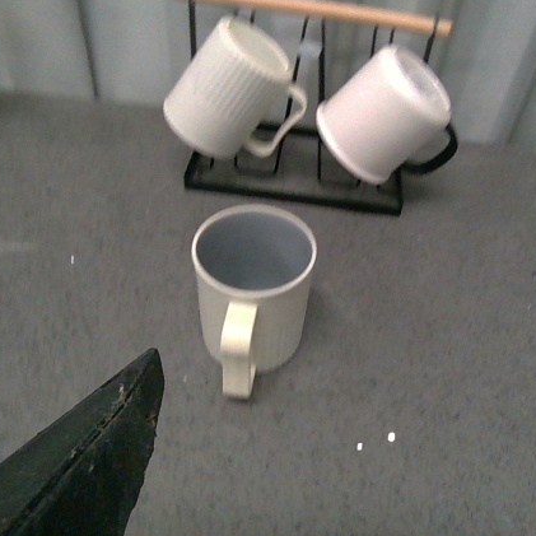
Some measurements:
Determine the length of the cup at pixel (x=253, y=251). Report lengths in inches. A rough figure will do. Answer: about 5 in
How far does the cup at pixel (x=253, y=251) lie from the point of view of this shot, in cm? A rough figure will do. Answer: about 39 cm
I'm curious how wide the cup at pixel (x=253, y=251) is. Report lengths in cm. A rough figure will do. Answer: about 7 cm
